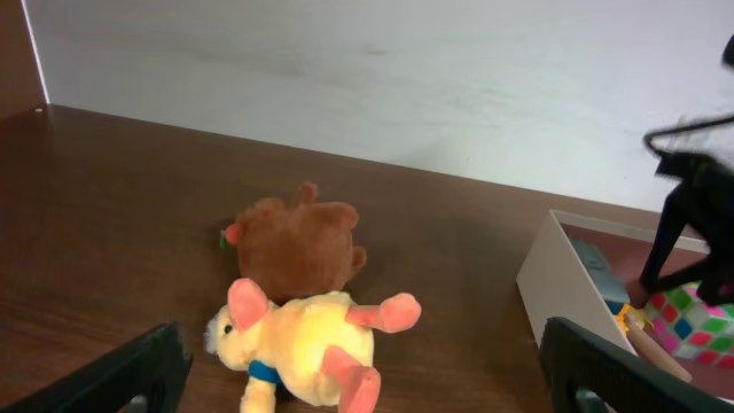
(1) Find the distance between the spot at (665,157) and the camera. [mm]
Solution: 324 mm.
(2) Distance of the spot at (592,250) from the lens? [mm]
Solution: 355 mm.
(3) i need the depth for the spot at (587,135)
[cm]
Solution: 58.6 cm.
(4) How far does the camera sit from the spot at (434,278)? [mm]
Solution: 390 mm.
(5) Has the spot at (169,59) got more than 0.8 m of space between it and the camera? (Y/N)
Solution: N.
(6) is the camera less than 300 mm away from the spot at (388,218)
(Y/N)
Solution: N.
